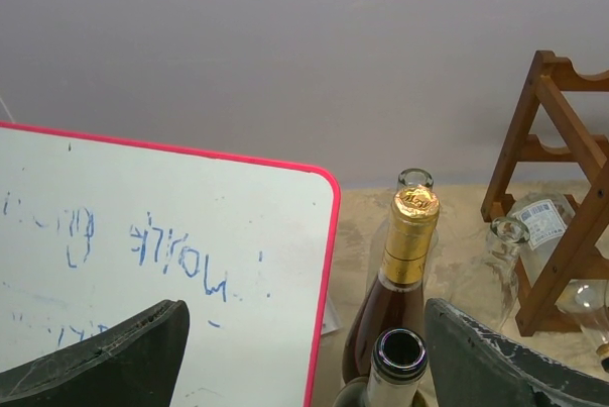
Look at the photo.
(1) Seen through the front of a slide of this image, which side holds the whiteboard seen at (108,225), right or left?
Solution: Left
(2) To slide the whiteboard seen at (108,225) to the nearest side edge of the photo, which way should it move, right or left?
Solution: Left
